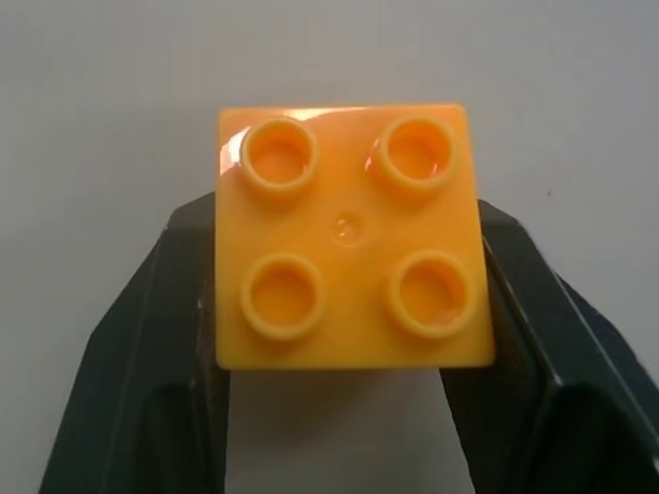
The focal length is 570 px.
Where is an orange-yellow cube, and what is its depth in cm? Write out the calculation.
Pixel: (352, 268)
Endpoints: (217, 240), (480, 234)
Apparent size = √((480 − 217)² + (240 − 234)²) = 263 px
Real size ≈ 3.4 cm
Distance = focal length × real size / apparent size = 570 × 3.4 / 263 = 7.4 cm
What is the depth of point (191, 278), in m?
0.071
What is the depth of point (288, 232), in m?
0.075
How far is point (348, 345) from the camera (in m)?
0.070
